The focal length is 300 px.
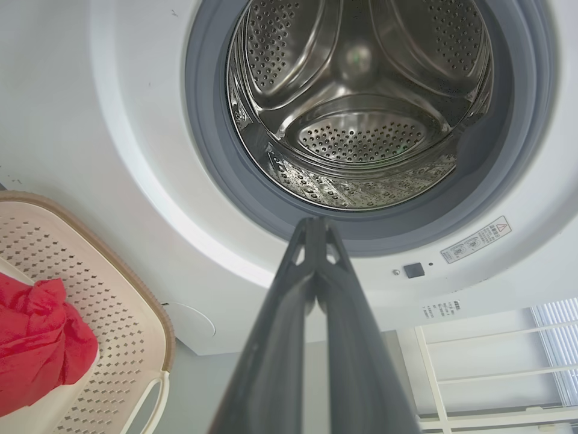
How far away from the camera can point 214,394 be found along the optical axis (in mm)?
640

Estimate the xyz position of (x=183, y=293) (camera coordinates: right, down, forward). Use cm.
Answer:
(-16.2, 11.9, 47.8)

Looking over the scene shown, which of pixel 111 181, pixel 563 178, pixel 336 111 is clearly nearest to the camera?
pixel 563 178

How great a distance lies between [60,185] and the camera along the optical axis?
39.2cm

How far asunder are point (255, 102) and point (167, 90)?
16.41 inches

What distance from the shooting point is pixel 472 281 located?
0.346m

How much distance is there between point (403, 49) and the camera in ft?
1.780

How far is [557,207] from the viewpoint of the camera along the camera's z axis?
0.899ft

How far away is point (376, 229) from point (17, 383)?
42.9cm

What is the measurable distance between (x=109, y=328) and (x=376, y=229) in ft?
1.328

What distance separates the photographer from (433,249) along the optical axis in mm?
352

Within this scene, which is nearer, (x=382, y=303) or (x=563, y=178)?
(x=563, y=178)

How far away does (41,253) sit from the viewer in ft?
1.324

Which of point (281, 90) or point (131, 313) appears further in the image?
point (281, 90)

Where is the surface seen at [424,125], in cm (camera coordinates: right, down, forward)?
(30.6, -20.7, 63.7)

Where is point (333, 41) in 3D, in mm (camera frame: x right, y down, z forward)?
(88, -354, 577)

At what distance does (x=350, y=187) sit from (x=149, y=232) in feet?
1.476

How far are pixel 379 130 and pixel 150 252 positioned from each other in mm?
532

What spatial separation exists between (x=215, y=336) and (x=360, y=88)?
0.572 meters

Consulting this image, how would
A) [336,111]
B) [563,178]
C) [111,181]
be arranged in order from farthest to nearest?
1. [336,111]
2. [111,181]
3. [563,178]

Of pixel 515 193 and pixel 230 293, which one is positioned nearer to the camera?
pixel 515 193

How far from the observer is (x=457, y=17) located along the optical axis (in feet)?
1.536

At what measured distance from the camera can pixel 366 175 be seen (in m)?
0.716
